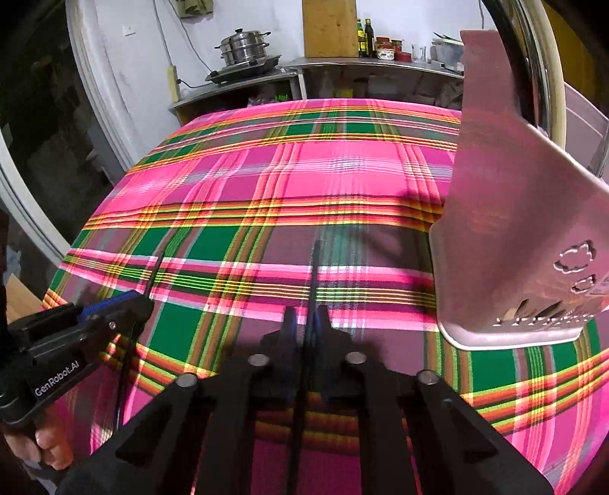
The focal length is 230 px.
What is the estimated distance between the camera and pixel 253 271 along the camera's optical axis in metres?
0.153

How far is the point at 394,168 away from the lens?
199 millimetres

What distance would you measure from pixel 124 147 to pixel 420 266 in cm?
134.1

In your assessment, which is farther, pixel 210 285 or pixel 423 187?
pixel 423 187

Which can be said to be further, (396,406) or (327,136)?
(327,136)

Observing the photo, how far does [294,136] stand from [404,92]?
4.082 feet

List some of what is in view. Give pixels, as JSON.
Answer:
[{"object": "pink utensil holder", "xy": [521, 236]}]

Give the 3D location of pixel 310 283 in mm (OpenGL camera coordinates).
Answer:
(5, -16, -140)

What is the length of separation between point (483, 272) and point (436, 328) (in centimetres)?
4.7

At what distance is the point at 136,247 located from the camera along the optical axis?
0.193 metres

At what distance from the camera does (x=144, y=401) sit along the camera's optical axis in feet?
0.337

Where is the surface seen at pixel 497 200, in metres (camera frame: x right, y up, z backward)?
(0.072, 0.021, -0.063)

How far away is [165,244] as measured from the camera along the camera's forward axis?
0.185m

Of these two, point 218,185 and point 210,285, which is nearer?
point 210,285

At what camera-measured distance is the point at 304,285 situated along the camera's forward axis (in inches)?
5.51

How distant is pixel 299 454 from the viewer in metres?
0.082

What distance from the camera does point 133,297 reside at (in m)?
0.131

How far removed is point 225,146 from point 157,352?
27.9cm
